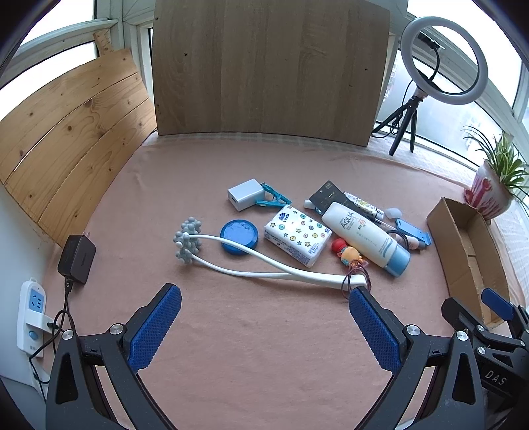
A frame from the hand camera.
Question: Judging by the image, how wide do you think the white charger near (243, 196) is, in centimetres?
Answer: 3.7 cm

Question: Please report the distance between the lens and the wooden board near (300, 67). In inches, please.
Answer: 13.5 in

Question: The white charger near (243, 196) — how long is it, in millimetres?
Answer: 52 mm

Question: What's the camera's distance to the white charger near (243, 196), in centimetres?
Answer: 29.0 cm

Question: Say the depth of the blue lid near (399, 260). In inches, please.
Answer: 9.2 in

